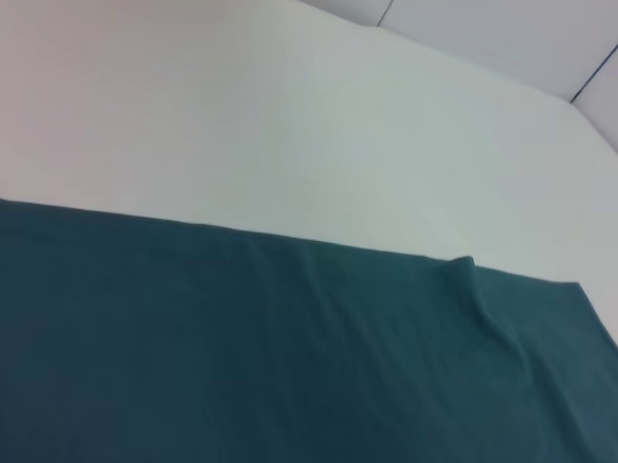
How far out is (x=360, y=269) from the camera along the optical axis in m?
0.46

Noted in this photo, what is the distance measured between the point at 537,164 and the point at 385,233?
348 mm

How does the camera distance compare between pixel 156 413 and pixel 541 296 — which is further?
pixel 541 296

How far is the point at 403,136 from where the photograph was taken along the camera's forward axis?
659mm

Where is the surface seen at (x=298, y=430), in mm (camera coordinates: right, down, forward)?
(-5, 103, 333)

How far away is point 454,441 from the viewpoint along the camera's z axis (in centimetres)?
37.9

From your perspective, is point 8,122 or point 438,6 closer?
point 8,122

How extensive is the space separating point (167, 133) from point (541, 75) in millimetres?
713

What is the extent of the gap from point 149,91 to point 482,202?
32.9 centimetres

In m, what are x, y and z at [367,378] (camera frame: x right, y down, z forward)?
(0.035, 0.088, 0.383)

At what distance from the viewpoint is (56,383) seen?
292 millimetres

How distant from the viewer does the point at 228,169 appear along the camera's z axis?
1.556 feet

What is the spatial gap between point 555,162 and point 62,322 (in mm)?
663

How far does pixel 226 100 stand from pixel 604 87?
705 mm

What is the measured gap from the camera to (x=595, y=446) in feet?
1.41

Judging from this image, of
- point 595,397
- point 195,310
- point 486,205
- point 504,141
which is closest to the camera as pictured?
point 195,310

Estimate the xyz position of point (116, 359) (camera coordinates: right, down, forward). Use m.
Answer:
(-0.093, 0.062, 0.315)

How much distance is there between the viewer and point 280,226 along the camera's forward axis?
0.45 m

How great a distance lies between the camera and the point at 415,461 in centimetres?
35.4

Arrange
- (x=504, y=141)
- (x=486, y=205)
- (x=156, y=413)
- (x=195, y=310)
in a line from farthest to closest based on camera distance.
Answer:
(x=504, y=141) > (x=486, y=205) > (x=195, y=310) > (x=156, y=413)

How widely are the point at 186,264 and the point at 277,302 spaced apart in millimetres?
60

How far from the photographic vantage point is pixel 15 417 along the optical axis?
0.27m
